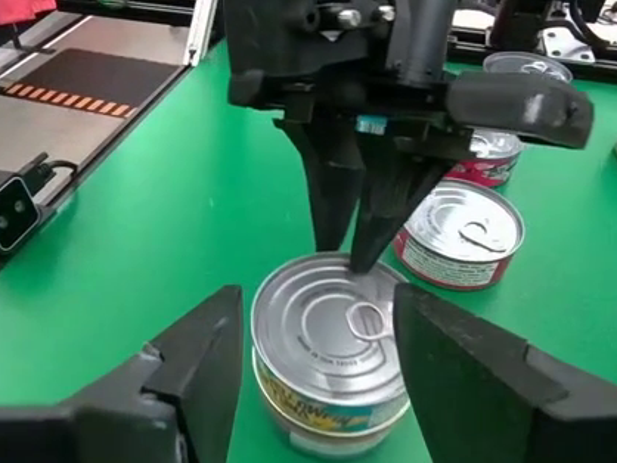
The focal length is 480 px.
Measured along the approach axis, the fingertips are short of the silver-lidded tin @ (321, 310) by 103 mm.
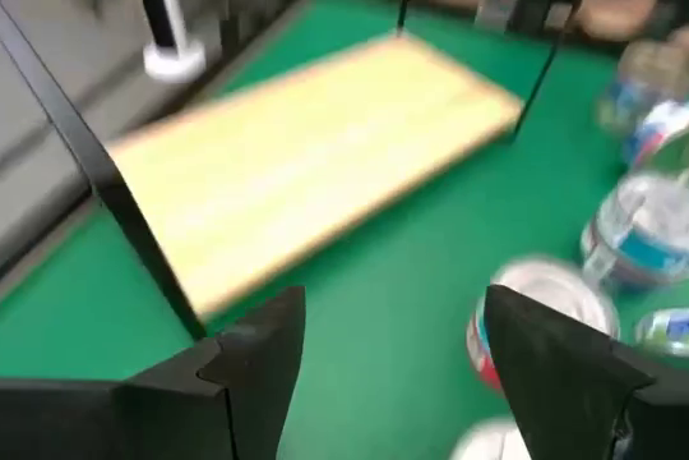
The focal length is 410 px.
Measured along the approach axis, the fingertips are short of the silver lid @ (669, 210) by 226 mm.
